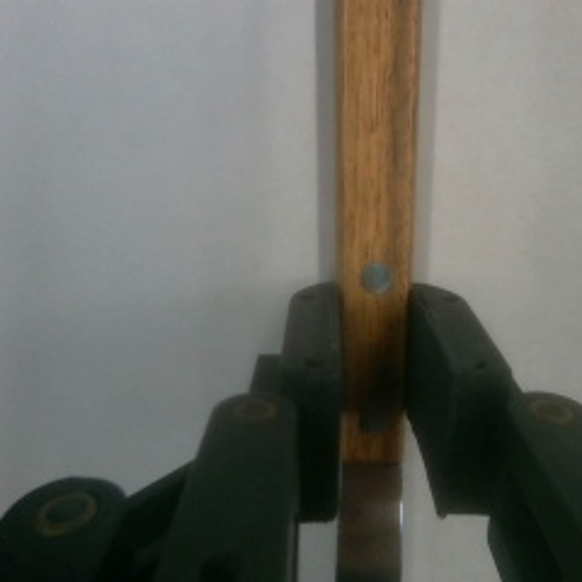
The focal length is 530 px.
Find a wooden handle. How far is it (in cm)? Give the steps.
Location: (372, 170)
Edges: (340, 231), (411, 231)
Size in the image = 411 - 340 = 71 px
Actual size ~ 1.1 cm
Distance from the camera = focal length * actual size / size in the image = 530 * 1.1 / 71 = 8.2 cm
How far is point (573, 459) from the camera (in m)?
0.059
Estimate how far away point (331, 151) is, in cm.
10.9
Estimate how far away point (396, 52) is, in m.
0.080
